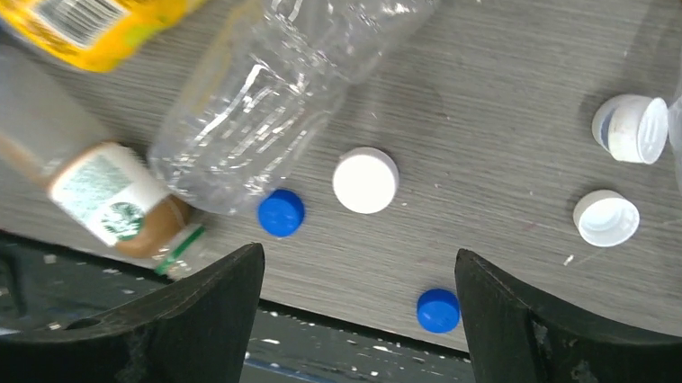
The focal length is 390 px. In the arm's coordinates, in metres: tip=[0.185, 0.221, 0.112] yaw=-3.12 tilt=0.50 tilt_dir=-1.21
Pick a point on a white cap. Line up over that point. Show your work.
White cap: pixel (607, 218)
Going straight down, the gripper lands at: (386, 182)
Gap right in the picture ≈ 0.126 m
Gap up in the picture ≈ -0.012 m
Picture right, in the arm's axes = (cos(yaw), sin(yaw)) = (cos(-3.12), sin(-3.12)) = (-1.000, -0.022)
Picture up, in the arm's axes = (-sin(yaw), cos(yaw)) = (0.022, -1.000)
Move = gap right · picture right + gap up · picture up = 0.126 · (-1.000, -0.022) + (-0.012) · (0.022, -1.000) = (-0.126, 0.009) m
Target = tip + move = (0.185, 0.221) + (-0.126, 0.009) = (0.059, 0.230) m
Length of the move = √((-0.126)² + 0.009²) = 0.126 m
Lined up before moving (within 0.02 m)? 0.126 ≥ 0.02, so no
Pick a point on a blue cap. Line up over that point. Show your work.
Blue cap: pixel (282, 208)
Going straight down, the gripper lands at: (386, 182)
Gap right in the picture ≈ -0.068 m
Gap up in the picture ≈ -0.023 m
Picture right, in the arm's axes = (cos(yaw), sin(yaw)) = (cos(-3.12), sin(-3.12)) = (-1.000, -0.022)
Picture up, in the arm's axes = (-sin(yaw), cos(yaw)) = (0.022, -1.000)
Move = gap right · picture right + gap up · picture up = -0.068 · (-1.000, -0.022) + (-0.023) · (0.022, -1.000) = (0.067, 0.024) m
Target = tip + move = (0.185, 0.221) + (0.067, 0.024) = (0.252, 0.245) m
Length of the move = √(0.067² + 0.024²) = 0.071 m
Lined up before moving (within 0.02 m)? 0.071 ≥ 0.02, so no
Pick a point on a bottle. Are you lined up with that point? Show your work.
Bottle: pixel (300, 47)
Going straight down, the gripper lands at: (386, 182)
Gap right in the picture ≈ -0.036 m
Gap up in the picture ≈ 0.075 m
Picture right, in the arm's axes = (cos(yaw), sin(yaw)) = (cos(-3.12), sin(-3.12)) = (-1.000, -0.022)
Picture up, in the arm's axes = (-sin(yaw), cos(yaw)) = (0.022, -1.000)
Move = gap right · picture right + gap up · picture up = -0.036 · (-1.000, -0.022) + 0.075 · (0.022, -1.000) = (0.038, -0.074) m
Target = tip + move = (0.185, 0.221) + (0.038, -0.074) = (0.223, 0.147) m
Length of the move = √(0.038² + (-0.074)²) = 0.083 m
Lined up (within 0.02 m)? 0.083 ≥ 0.02, so no
